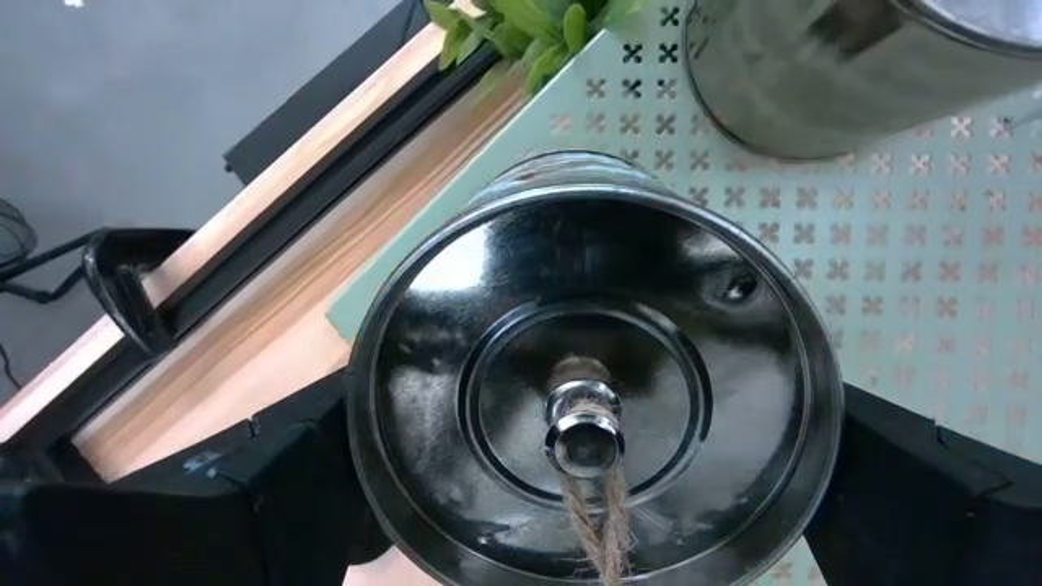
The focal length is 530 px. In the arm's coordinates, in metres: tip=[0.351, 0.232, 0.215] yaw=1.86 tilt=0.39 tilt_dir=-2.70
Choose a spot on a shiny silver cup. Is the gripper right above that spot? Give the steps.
Shiny silver cup: at (588, 391)
Spot straight below the gripper: (573, 390)
Error right in the image ≈ 0.002 m
Error up in the image ≈ 0.005 m
Image right, in the arm's axes = (cos(yaw), sin(yaw)) = (cos(1.86), sin(1.86)) = (-0.285, 0.958)
Image up, in the arm's axes = (-sin(yaw), cos(yaw)) = (-0.958, -0.285)
Move = error right × image right + error up × image up = 0.002 × (-0.285, 0.958) + 0.005 × (-0.958, -0.285) = (-0.005, 0.000) m
New position = tip + move = (0.351, 0.232) + (-0.005, 0.000) = (0.346, 0.232) m
Distance to move = √((-0.005)² + 0.000²) = 0.005 m
Lined up (within 0.02 m)? 0.005 < 0.02, so yes
